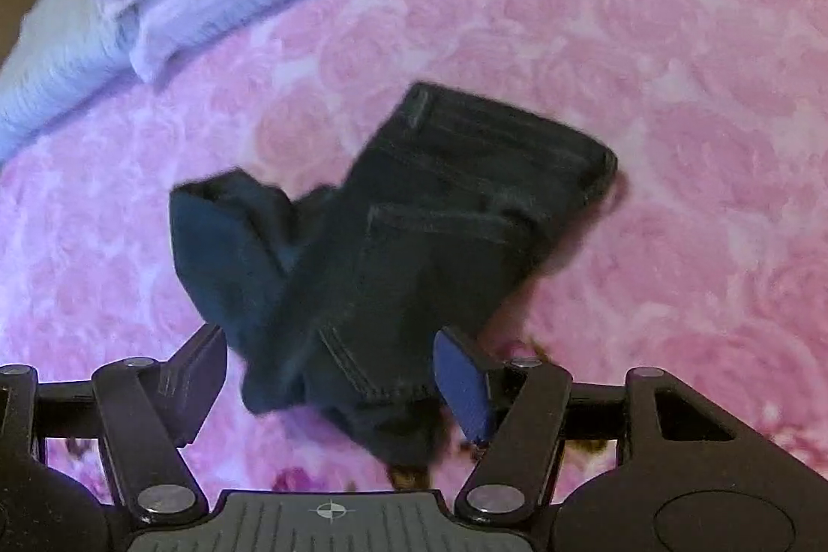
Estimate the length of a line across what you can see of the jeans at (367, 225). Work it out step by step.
Real span ≈ 36.2 cm
Endpoints: (249, 408), (455, 91)
Span in pixels = √((455 − 249)² + (408 − 91)²) = 378 px
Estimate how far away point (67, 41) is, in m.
1.035
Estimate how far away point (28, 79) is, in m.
1.106
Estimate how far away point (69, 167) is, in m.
1.007
